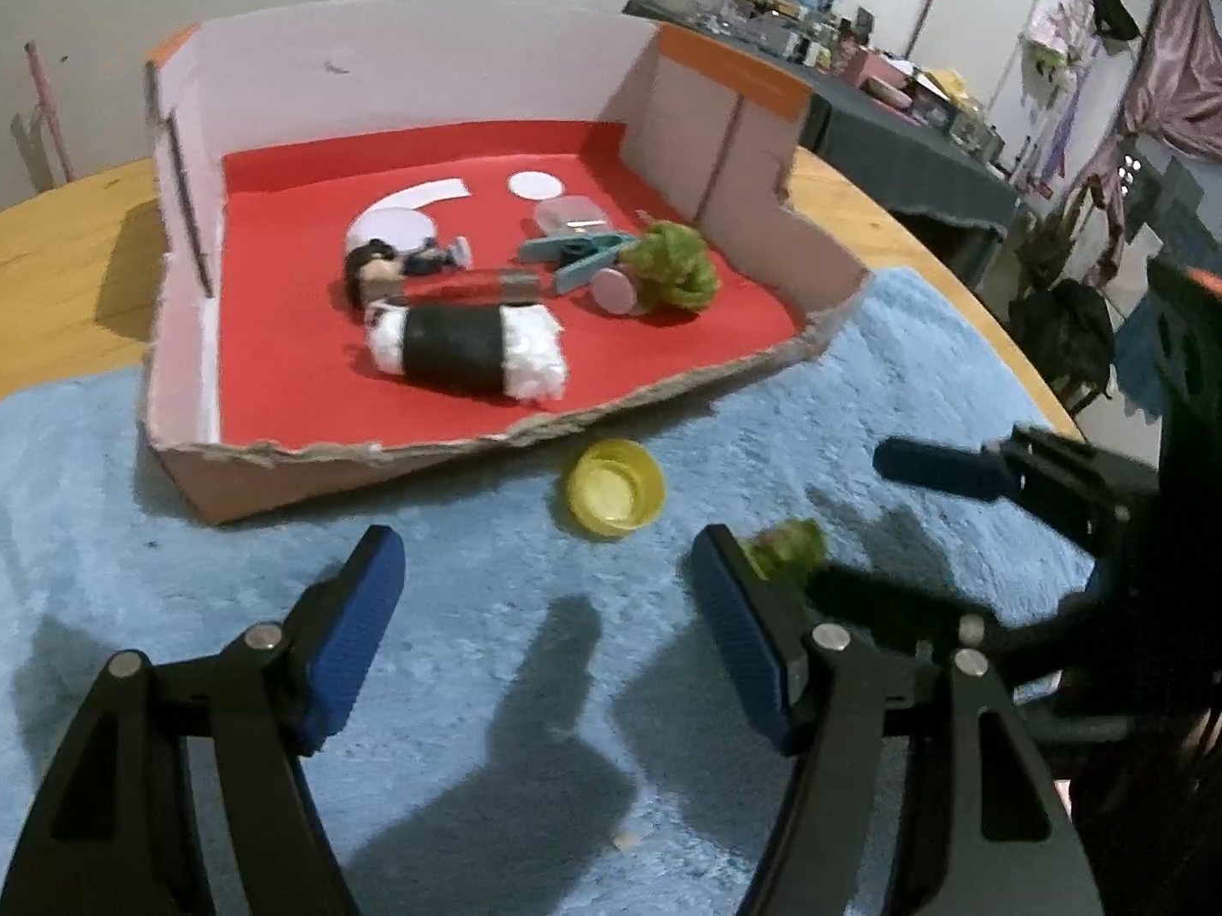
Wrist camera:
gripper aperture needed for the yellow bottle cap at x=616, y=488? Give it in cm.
Around 3.4 cm, I'd say.
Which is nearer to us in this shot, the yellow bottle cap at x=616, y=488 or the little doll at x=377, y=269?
That's the yellow bottle cap.
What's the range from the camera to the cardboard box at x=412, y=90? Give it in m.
The depth is 0.250 m.
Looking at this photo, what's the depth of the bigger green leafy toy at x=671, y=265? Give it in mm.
Depth: 202 mm.
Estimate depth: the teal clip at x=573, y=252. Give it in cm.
Somewhere near 23.2 cm.
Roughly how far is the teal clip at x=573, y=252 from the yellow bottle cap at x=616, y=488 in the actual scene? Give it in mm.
Looks like 118 mm.
